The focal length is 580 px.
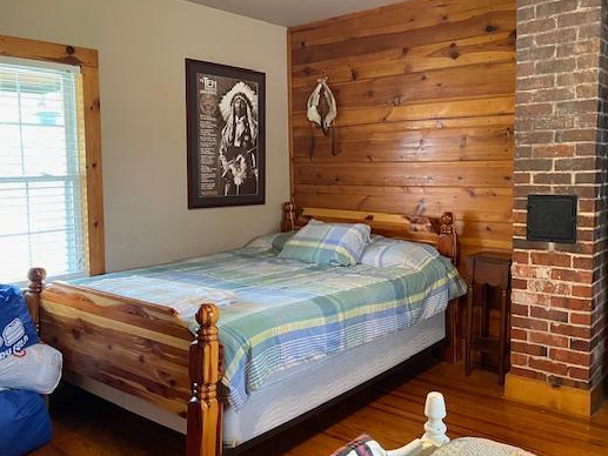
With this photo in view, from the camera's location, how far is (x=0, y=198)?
3188 mm

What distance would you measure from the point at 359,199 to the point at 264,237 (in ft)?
2.58

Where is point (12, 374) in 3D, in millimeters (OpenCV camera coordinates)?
(-1323, 664, 2694)

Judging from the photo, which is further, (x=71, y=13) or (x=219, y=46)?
(x=219, y=46)

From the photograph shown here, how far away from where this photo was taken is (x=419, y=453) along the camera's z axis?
158cm

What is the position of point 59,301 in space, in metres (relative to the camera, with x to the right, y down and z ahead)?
(-1.22, 0.37, 2.95)

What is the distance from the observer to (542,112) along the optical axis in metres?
3.09

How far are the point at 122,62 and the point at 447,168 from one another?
2229mm

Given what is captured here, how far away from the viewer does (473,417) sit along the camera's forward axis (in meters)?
3.10

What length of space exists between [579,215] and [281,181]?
2.46m

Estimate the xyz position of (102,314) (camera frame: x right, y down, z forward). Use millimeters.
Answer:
(-917, 394, 2693)

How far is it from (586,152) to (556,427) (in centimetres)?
142

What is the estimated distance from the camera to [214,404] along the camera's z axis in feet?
7.24

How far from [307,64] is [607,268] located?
270 cm

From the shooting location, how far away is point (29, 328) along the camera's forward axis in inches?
113

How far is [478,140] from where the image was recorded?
378 cm

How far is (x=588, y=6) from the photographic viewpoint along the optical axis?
2893mm

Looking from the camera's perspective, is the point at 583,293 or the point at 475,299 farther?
the point at 475,299

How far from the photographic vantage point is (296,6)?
4.13 metres

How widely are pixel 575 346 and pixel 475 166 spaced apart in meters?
1.30
